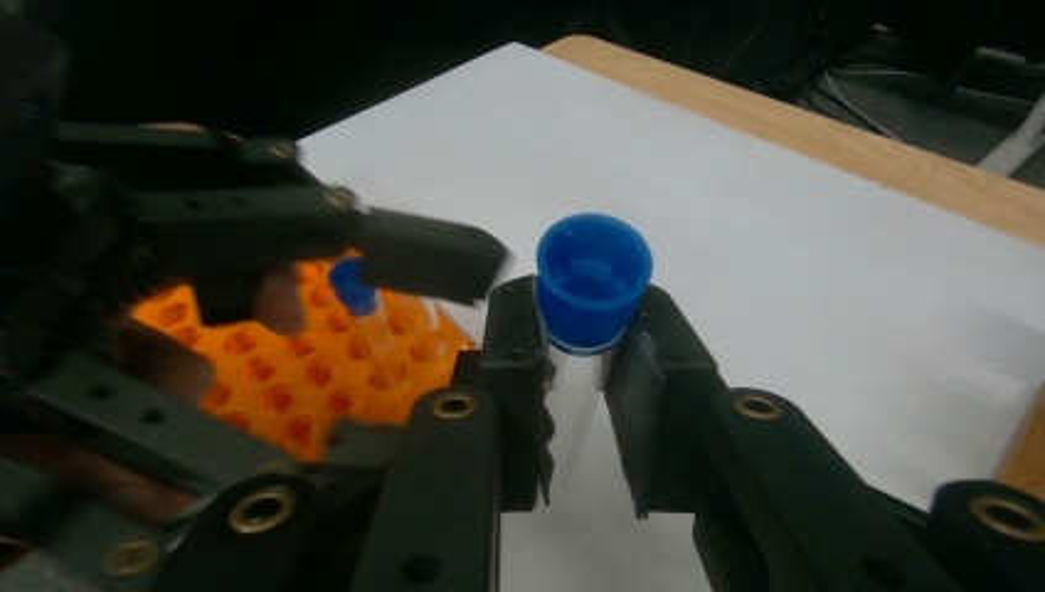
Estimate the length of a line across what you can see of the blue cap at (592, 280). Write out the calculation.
True size ≈ 2.3 cm
Edge pixels: (587, 356), (598, 216)
Apparent size = √((598 - 587)² + (356 - 216)²) = 140 px
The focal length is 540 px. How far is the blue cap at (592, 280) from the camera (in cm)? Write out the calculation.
Depth = focal length × true size / apparent size = 540 × 2.3 / 140 = 8.9 cm
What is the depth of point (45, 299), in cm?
10.1
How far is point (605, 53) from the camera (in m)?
0.60
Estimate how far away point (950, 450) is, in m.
0.24
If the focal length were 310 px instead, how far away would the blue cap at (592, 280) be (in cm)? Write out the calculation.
Depth = focal length × true size / apparent size = 310 × 2.3 / 140 = 5.1 cm
